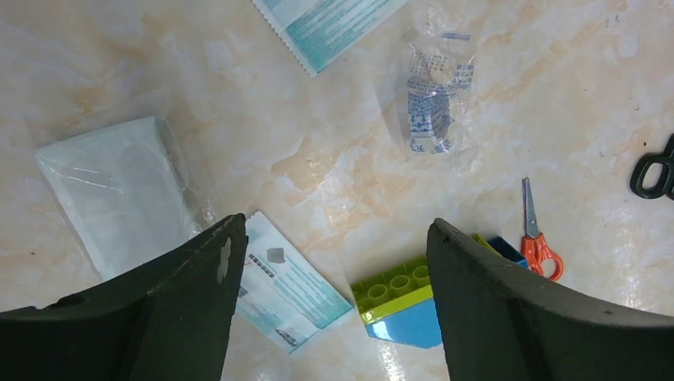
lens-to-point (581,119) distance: 266 mm.
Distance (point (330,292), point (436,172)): 107 mm.
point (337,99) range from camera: 235 mm.
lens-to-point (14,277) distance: 239 mm.
